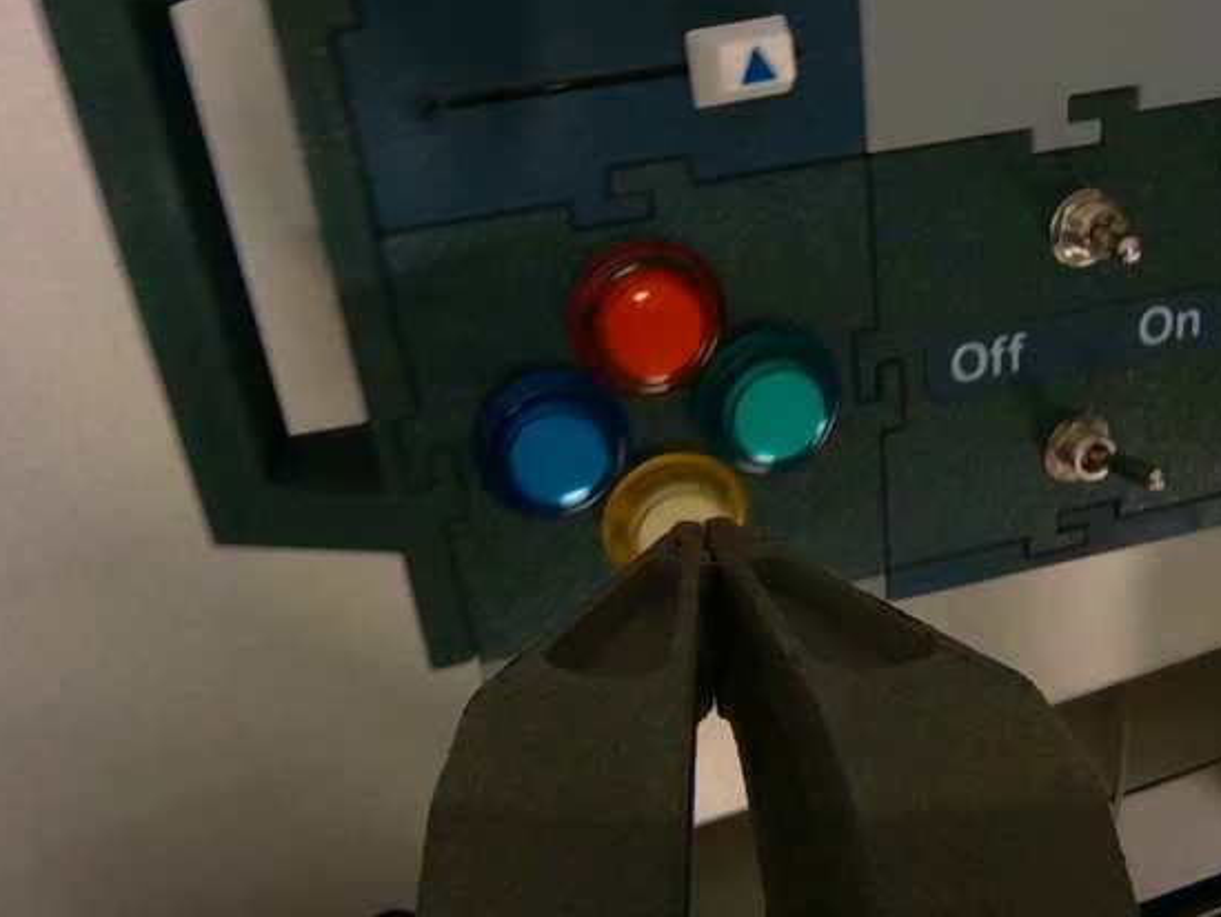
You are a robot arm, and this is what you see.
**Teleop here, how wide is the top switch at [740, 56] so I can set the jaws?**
~1.9 centimetres.

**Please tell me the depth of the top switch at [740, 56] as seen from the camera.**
~17.1 centimetres.

